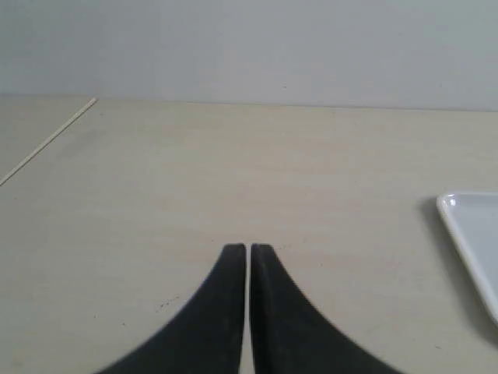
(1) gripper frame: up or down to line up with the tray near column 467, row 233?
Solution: Down
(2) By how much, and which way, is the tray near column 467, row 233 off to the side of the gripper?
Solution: Right: 21.9 centimeters
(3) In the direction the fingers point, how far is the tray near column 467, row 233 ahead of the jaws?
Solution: Roughly 24.1 centimeters
